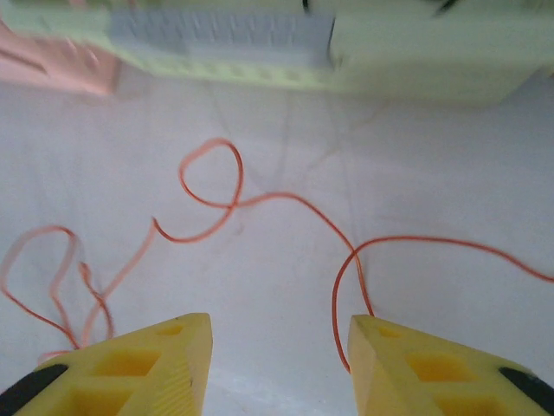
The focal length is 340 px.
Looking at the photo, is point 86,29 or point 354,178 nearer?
point 86,29

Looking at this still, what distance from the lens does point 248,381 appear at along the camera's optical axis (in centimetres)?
18.3

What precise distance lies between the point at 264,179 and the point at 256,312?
0.233 feet

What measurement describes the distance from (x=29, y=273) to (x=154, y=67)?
17.8 centimetres

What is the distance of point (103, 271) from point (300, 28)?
0.197 metres

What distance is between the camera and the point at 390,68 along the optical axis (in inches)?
4.50

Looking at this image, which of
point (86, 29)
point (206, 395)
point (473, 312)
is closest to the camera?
point (86, 29)

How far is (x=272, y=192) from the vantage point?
0.181 metres

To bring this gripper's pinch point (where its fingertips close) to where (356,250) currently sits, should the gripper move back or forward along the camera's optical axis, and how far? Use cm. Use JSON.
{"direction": "forward", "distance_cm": 7.1}

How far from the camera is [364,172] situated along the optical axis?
0.539 ft

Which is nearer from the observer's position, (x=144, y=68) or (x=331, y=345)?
(x=331, y=345)

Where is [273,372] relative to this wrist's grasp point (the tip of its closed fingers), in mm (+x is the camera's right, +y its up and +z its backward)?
(-2, -53, -84)

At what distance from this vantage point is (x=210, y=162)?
0.194m

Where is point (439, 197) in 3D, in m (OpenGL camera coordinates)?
(0.074, 0.005, -0.153)

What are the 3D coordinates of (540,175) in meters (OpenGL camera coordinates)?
(0.110, 0.013, -0.140)

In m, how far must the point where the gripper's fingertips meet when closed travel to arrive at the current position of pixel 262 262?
0.088

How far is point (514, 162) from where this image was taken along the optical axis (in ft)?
0.469

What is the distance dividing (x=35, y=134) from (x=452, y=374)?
11.30 inches

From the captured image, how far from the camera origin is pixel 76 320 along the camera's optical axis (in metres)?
0.227

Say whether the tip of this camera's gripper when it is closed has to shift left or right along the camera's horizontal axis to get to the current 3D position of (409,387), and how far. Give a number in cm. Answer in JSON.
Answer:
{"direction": "right", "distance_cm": 2.2}

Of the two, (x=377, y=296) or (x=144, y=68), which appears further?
(x=144, y=68)

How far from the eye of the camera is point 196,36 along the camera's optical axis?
0.102 metres

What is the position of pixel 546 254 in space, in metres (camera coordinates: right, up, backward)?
(0.112, -0.019, -0.138)

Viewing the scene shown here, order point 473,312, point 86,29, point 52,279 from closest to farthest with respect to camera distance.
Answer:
point 86,29 < point 473,312 < point 52,279

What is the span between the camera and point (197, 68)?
16.3 centimetres

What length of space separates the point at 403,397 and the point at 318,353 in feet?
0.396

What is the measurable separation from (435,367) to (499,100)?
4.59 inches
